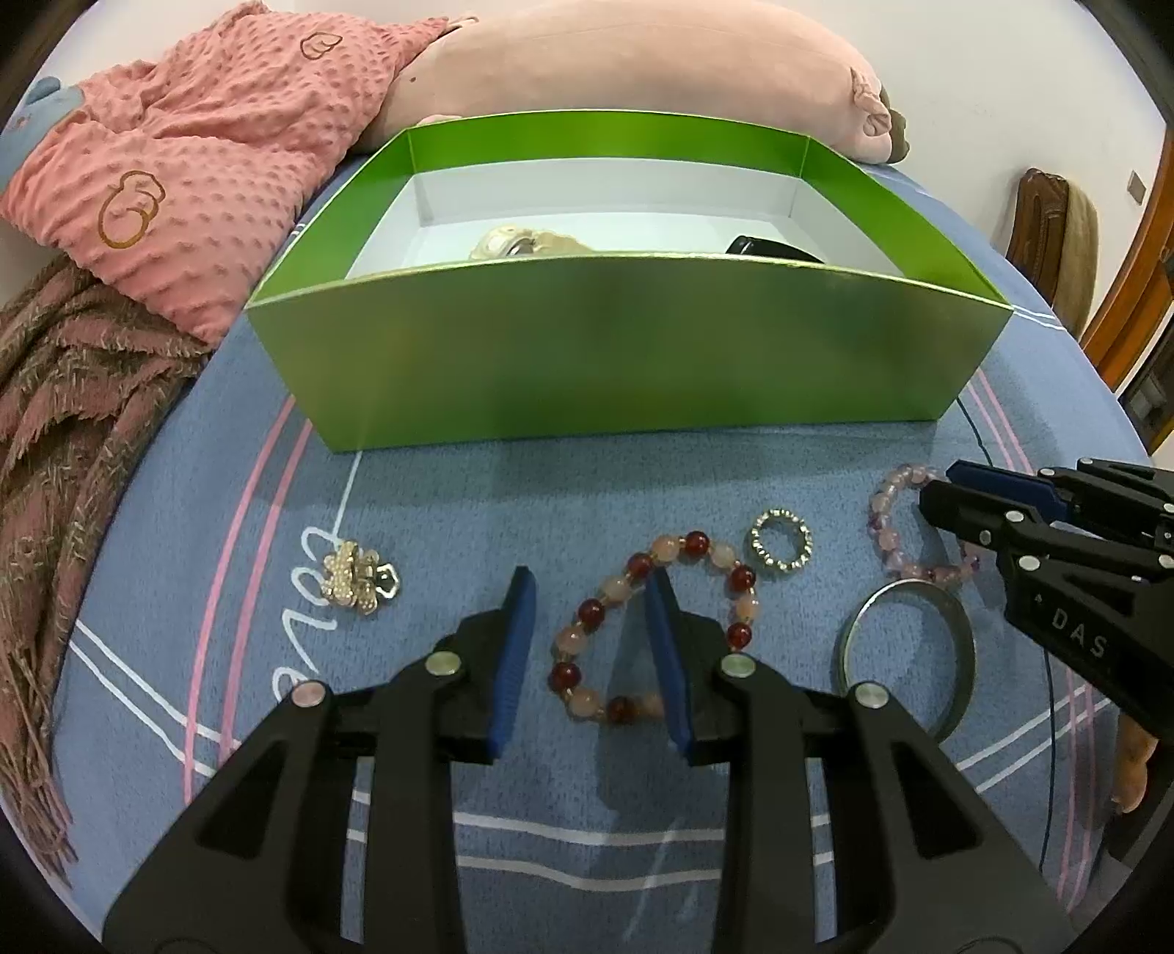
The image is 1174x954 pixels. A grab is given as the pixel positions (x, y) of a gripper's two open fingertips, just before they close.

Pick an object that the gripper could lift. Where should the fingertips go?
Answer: [[343, 655], [370, 511]]

